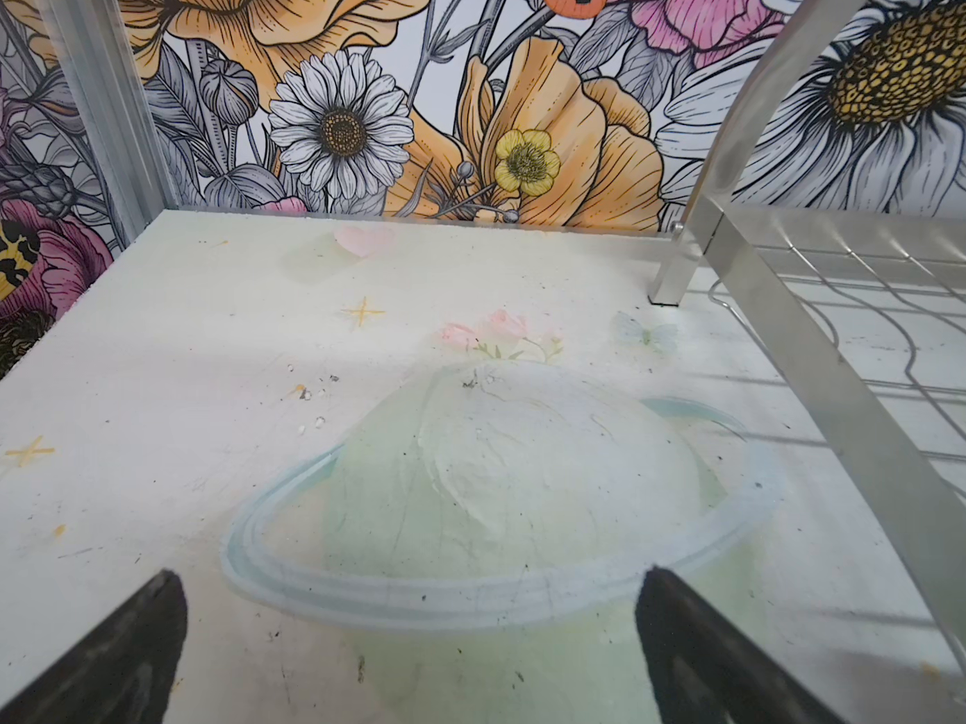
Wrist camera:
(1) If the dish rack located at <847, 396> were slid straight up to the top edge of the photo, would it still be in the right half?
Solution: yes
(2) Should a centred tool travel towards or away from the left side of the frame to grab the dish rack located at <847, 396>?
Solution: away from
